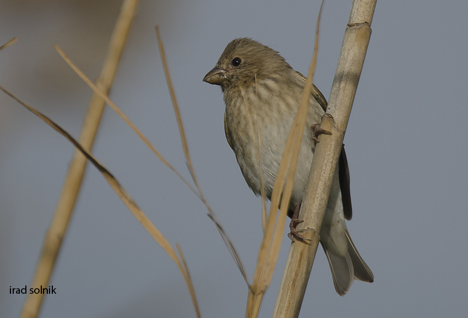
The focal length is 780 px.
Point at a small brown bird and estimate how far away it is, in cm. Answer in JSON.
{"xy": [271, 122], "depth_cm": 36.0}
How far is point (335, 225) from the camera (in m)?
0.394
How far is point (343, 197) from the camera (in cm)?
38.5
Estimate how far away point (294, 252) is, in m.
0.217
